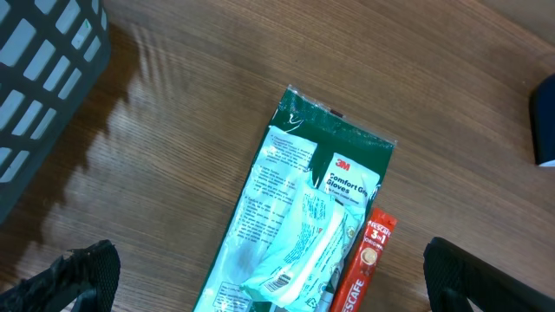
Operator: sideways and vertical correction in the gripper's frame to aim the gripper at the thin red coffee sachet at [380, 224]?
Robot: 111 mm right; 128 mm down
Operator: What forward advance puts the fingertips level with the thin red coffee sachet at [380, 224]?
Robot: about 170 mm
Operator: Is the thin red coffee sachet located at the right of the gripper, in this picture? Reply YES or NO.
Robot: YES
